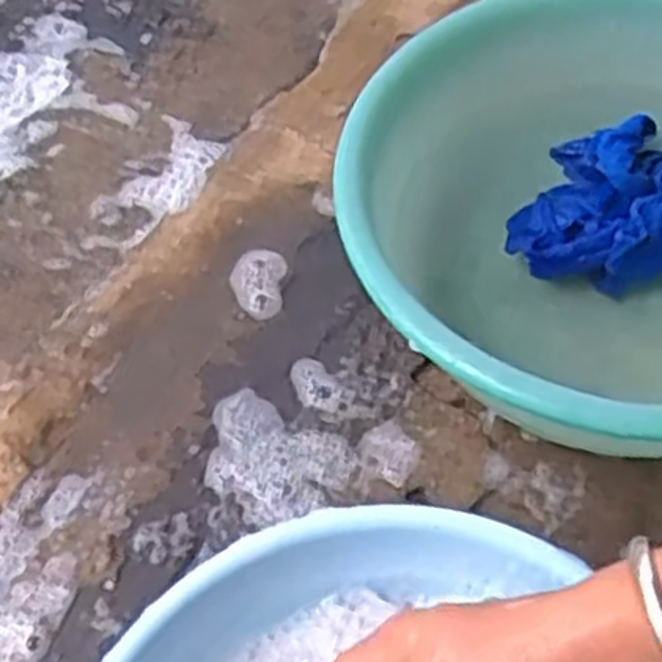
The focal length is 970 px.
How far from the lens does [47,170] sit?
0.78 meters

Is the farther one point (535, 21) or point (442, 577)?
point (535, 21)

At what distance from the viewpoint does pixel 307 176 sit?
73.4 cm

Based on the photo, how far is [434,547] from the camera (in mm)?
471

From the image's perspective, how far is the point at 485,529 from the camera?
18.14 inches

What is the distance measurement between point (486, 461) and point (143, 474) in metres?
0.21

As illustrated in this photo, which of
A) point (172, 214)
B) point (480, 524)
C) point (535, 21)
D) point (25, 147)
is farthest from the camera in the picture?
point (25, 147)

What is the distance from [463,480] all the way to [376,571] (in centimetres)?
11.6

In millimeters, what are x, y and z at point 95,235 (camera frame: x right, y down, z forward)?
(-175, -72, 731)

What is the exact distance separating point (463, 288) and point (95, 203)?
12.15 inches

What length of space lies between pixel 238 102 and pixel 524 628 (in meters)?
0.56

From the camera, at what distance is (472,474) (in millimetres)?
587

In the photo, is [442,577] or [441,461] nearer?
[442,577]

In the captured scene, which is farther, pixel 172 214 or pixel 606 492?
pixel 172 214

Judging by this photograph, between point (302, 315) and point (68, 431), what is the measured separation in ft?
0.56

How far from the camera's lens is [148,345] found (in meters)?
0.67

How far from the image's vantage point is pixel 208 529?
1.937 feet

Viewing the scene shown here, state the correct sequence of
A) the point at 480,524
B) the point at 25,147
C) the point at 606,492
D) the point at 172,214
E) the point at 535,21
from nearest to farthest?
the point at 480,524
the point at 606,492
the point at 535,21
the point at 172,214
the point at 25,147

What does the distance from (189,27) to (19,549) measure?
1.635 ft

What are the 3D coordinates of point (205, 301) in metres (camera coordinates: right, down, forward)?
(-0.087, -0.021, 0.684)

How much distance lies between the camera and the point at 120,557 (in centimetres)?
58.3

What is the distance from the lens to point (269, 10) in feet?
2.87

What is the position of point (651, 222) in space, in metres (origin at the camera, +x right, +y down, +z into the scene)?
(0.205, -0.069, 0.610)
